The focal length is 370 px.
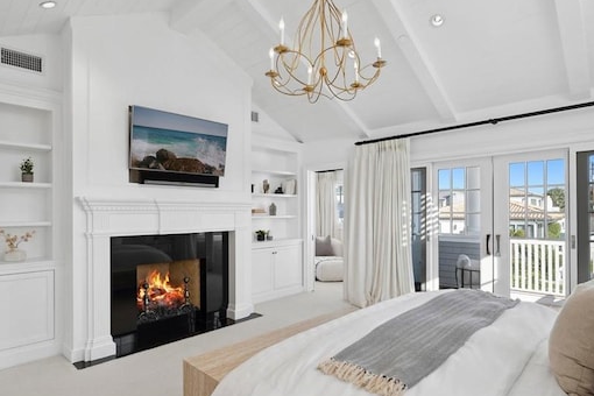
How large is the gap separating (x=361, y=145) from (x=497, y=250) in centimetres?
221

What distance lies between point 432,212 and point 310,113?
216cm

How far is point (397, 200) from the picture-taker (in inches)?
191

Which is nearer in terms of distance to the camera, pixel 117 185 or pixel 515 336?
pixel 515 336

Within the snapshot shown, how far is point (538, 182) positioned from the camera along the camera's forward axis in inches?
157

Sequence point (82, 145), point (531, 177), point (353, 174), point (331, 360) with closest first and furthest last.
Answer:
point (331, 360) → point (82, 145) → point (531, 177) → point (353, 174)

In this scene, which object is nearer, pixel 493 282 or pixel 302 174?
pixel 493 282

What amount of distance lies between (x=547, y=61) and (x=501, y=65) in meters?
0.38

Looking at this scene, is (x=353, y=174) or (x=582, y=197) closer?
(x=582, y=197)

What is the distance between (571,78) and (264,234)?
407 centimetres

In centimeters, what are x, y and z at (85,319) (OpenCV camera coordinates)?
(-193, 111, 334)

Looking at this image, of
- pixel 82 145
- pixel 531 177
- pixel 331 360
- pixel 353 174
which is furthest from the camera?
pixel 353 174

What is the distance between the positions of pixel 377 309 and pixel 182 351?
6.73 ft

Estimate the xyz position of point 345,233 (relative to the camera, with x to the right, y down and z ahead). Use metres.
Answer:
(0.72, 0.54, 5.53)

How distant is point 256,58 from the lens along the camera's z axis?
4.56 meters

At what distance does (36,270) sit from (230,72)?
9.77ft

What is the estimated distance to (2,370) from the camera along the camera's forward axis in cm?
304

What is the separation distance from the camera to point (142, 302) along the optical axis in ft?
13.2

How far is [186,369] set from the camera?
76.8 inches

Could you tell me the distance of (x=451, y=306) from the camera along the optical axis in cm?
224

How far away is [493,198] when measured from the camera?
4.29 metres

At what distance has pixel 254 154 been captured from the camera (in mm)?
5803

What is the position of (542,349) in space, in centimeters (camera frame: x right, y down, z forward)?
(110, 68, 163)
